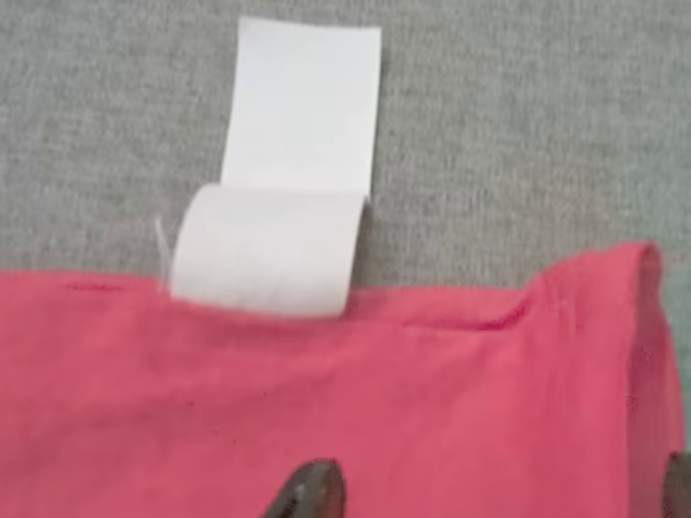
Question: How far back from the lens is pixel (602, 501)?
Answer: About 97 mm from the camera.

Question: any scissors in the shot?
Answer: no, none visible

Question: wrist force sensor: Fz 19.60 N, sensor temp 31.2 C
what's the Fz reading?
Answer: 19.60 N

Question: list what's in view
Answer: pink fabric, white tag, grey woven surface, dark gripper tips

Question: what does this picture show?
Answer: A close-up of pink cloth with a curled white tag at its edge, against a grey woven surface, with dark gripper tips at the bottom.

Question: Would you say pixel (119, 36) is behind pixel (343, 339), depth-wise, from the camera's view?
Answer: Yes

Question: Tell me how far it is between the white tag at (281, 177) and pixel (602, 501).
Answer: Somewhere around 77 mm.

